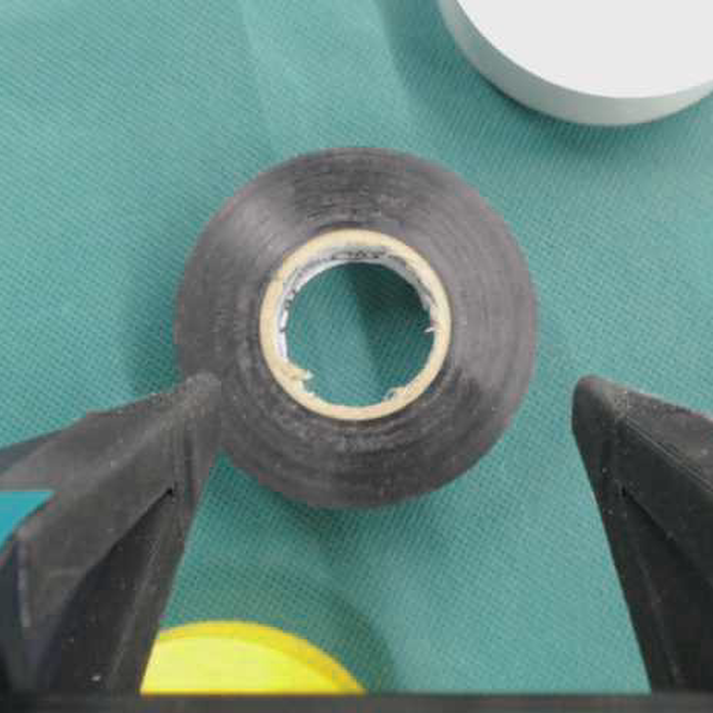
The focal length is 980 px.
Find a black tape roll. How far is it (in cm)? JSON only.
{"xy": [341, 206], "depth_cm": 19.0}
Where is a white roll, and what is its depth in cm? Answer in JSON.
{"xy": [598, 62], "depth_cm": 19.2}
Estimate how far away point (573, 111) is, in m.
0.20
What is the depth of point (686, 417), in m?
0.12
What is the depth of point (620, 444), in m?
0.13
